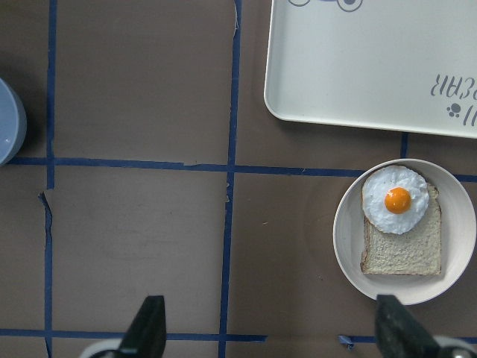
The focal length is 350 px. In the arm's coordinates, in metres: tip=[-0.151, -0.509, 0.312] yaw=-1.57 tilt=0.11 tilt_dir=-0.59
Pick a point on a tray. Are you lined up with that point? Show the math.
Tray: pixel (383, 63)
Where the gripper would land: (237, 217)
Gap right in the image ≈ 0.204 m
Gap up in the image ≈ 0.206 m
Image right, in the arm's axes = (cos(yaw), sin(yaw)) = (cos(-1.57), sin(-1.57)) = (0.001, -1.000)
Image up, in the arm's axes = (-sin(yaw), cos(yaw)) = (1.000, 0.001)
Move = gap right × image right + gap up × image up = 0.204 × (0.001, -1.000) + 0.206 × (1.000, 0.001) = (0.206, -0.204) m
New position = tip + move = (-0.151, -0.509) + (0.206, -0.204) = (0.055, -0.713) m
Distance to move = √(0.206² + (-0.204)²) = 0.290 m
Lined up (within 0.02 m)? 0.290 ≥ 0.02, so no
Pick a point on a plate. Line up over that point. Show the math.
Plate: pixel (413, 290)
Where the gripper would land: (237, 217)
Gap right in the image ≈ 0.241 m
Gap up in the image ≈ -0.107 m
Image right, in the arm's axes = (cos(yaw), sin(yaw)) = (cos(-1.57), sin(-1.57)) = (0.001, -1.000)
Image up, in the arm's axes = (-sin(yaw), cos(yaw)) = (1.000, 0.001)
Move = gap right × image right + gap up × image up = 0.241 × (0.001, -1.000) + (-0.107) × (1.000, 0.001) = (-0.107, -0.241) m
New position = tip + move = (-0.151, -0.509) + (-0.107, -0.241) = (-0.258, -0.750) m
Distance to move = √((-0.107)² + (-0.241)²) = 0.264 m
Lined up already (within 0.02 m)? 0.264 ≥ 0.02, so no
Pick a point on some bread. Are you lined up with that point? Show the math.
Bread: pixel (411, 253)
Where the gripper would land: (237, 217)
Gap right in the image ≈ 0.235 m
Gap up in the image ≈ -0.053 m
Image right, in the arm's axes = (cos(yaw), sin(yaw)) = (cos(-1.57), sin(-1.57)) = (0.001, -1.000)
Image up, in the arm's axes = (-sin(yaw), cos(yaw)) = (1.000, 0.001)
Move = gap right × image right + gap up × image up = 0.235 × (0.001, -1.000) + (-0.053) × (1.000, 0.001) = (-0.053, -0.235) m
New position = tip + move = (-0.151, -0.509) + (-0.053, -0.235) = (-0.204, -0.744) m
Distance to move = √((-0.053)² + (-0.235)²) = 0.241 m
Lined up (within 0.02 m)? 0.241 ≥ 0.02, so no
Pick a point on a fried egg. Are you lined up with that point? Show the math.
Fried egg: pixel (395, 190)
Where the gripper would land: (237, 217)
Gap right in the image ≈ 0.206 m
Gap up in the image ≈ 0.034 m
Image right, in the arm's axes = (cos(yaw), sin(yaw)) = (cos(-1.57), sin(-1.57)) = (0.001, -1.000)
Image up, in the arm's axes = (-sin(yaw), cos(yaw)) = (1.000, 0.001)
Move = gap right × image right + gap up × image up = 0.206 × (0.001, -1.000) + 0.034 × (1.000, 0.001) = (0.034, -0.206) m
New position = tip + move = (-0.151, -0.509) + (0.034, -0.206) = (-0.117, -0.715) m
Distance to move = √(0.034² + (-0.206)²) = 0.209 m
Lined up (within 0.02 m)? 0.209 ≥ 0.02, so no
